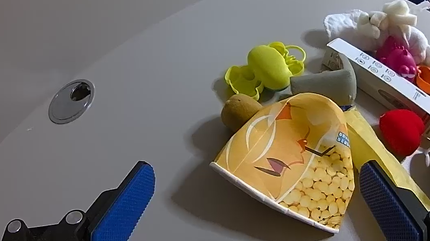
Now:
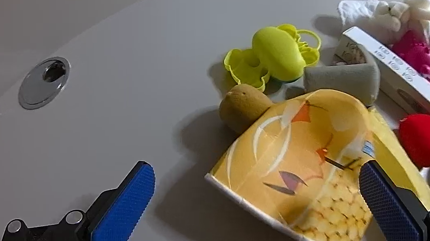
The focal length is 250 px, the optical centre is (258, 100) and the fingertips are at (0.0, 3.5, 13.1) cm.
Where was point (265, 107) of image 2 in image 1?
[256, 110]
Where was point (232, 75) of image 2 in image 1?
[231, 87]
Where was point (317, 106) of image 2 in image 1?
[296, 106]
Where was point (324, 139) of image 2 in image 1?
[304, 132]
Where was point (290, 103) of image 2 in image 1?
[275, 106]
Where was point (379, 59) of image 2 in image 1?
[359, 65]
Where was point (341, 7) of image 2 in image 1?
[327, 21]
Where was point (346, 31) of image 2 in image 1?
[330, 43]
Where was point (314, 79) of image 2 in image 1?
[298, 86]
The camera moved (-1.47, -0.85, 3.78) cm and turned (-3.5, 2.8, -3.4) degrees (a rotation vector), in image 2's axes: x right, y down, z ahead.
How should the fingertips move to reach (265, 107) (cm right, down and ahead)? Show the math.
Same point in image 1: (256, 110)
Lens distortion: small
Corrected for the turn = (256, 110) rotated by (3.5, -2.8, 3.4) degrees = (244, 94)
Shift in x = 244 - 265 = -21 px
Pixels from centre = 244 - 258 = -14 px
Depth = (focal length * move right - pixels from centre * move ahead) / shift = (250 * (-1.47) - (-14) * 3.78) / (-21) = (-367.5 - (-52.92)) / (-21) = -314.58 / (-21) = 15.0 cm
Right of the camera = (x - centre x) * depth / focal length = (265 - 258) * 15.0 / 250 = 0.4 cm
Down from the camera = (y - centre y) * depth / focal length = (107 - 100) * 15.0 / 250 = 0.4 cm
Offset = (right, down, depth) - fingertips = (0.4, 0.4, 15.0) - (0.0, 3.5, 13.1) = (0.4, -3.1, 1.9) cm
Is that point where the fingertips would close? no
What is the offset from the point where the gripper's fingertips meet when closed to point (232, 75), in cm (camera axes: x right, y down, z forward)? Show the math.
Same point in image 1: (231, 87)
Lens distortion: small
Corrected for the turn = (231, 87) rotated by (3.5, -2.8, 3.4) degrees = (220, 70)
Shift in x = 220 - 232 = -12 px
Pixels from centre = 220 - 258 = -38 px
Depth = (focal length * move right - pixels from centre * move ahead) / shift = (250 * (-1.47) - (-38) * 3.78) / (-12) = (-367.5 - (-143.64)) / (-12) = -223.86 / (-12) = 18.7 cm
Right of the camera = (x - centre x) * depth / focal length = (232 - 258) * 18.7 / 250 = -1.9 cm
Down from the camera = (y - centre y) * depth / focal length = (75 - 100) * 18.7 / 250 = -1.9 cm
Offset = (right, down, depth) - fingertips = (-1.9, -1.9, 18.7) - (0.0, 3.5, 13.1) = (-1.9, -5.4, 5.6) cm
Is that point where the fingertips would close? no
